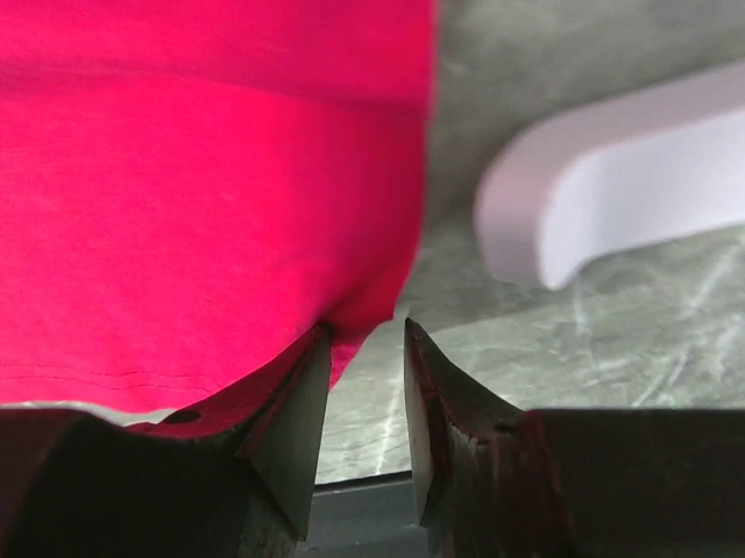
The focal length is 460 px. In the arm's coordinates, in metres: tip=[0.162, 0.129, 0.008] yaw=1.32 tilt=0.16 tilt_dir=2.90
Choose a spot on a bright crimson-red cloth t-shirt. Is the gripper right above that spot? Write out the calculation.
Bright crimson-red cloth t-shirt: pixel (213, 157)
Going straight down, the gripper lands at: (365, 331)
Error right in the image ≈ -0.034 m
Error up in the image ≈ 0.064 m
Image right, in the arm's axes = (cos(yaw), sin(yaw)) = (cos(1.32), sin(1.32)) = (0.248, 0.969)
Image up, in the arm's axes = (-sin(yaw), cos(yaw)) = (-0.969, 0.248)
Move = error right · image right + error up · image up = -0.034 · (0.248, 0.969) + 0.064 · (-0.969, 0.248) = (-0.070, -0.017) m
New position = tip + move = (0.162, 0.129) + (-0.070, -0.017) = (0.092, 0.112) m
Distance to move = √((-0.070)² + (-0.017)²) = 0.072 m
Lined up (within 0.02 m)? 0.072 ≥ 0.02, so no
